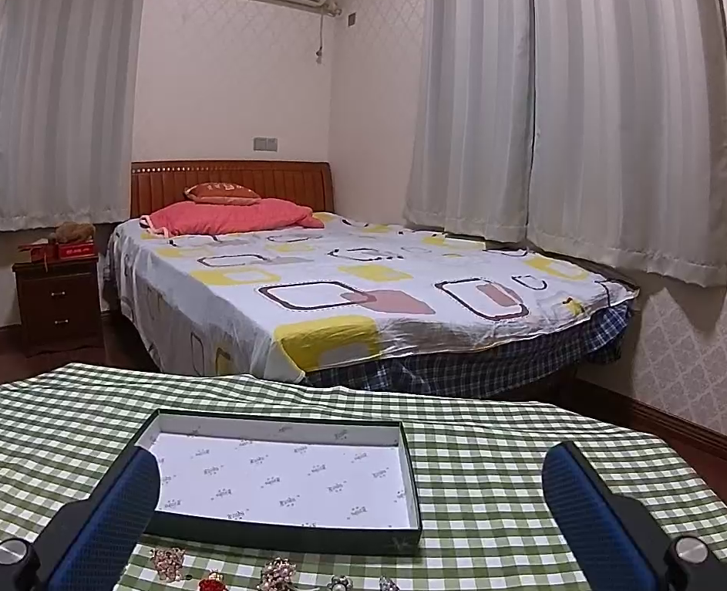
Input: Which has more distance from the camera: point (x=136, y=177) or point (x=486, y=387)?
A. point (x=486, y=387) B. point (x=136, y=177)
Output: B. point (x=136, y=177)
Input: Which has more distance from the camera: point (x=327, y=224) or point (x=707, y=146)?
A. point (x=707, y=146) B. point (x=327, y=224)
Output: B. point (x=327, y=224)
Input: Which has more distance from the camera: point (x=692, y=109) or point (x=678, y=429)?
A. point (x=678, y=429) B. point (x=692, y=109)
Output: A. point (x=678, y=429)
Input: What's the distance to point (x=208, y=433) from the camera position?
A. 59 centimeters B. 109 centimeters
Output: A. 59 centimeters
